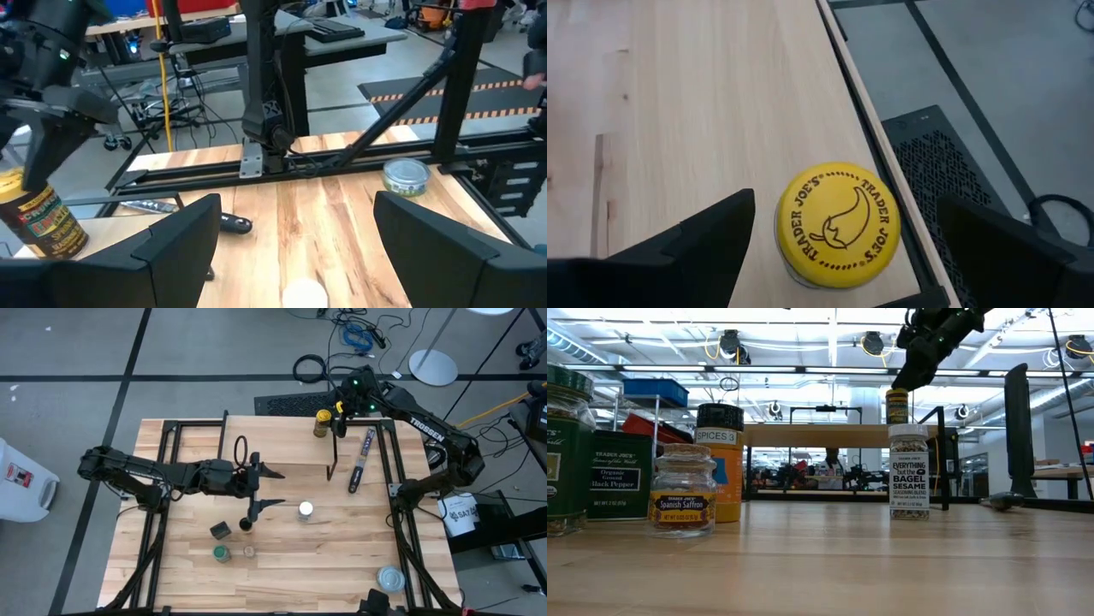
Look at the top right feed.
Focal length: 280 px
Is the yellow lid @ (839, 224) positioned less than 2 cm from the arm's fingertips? yes
